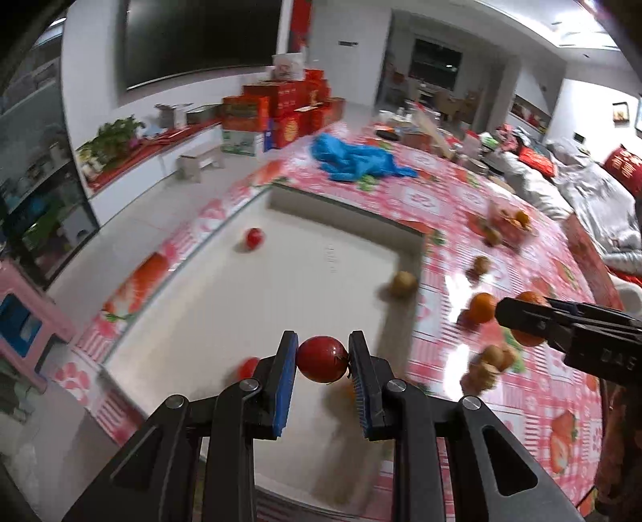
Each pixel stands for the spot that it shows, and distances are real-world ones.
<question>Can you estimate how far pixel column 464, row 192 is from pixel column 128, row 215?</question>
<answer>157.4 centimeters</answer>
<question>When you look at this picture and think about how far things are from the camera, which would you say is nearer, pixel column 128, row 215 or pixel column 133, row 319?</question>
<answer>Pixel column 133, row 319</answer>
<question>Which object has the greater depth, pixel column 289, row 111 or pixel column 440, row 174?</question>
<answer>Pixel column 289, row 111</answer>
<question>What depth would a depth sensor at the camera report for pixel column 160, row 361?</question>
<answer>16.8 centimeters</answer>
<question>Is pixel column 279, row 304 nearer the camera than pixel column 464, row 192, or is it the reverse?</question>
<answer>Pixel column 279, row 304</answer>
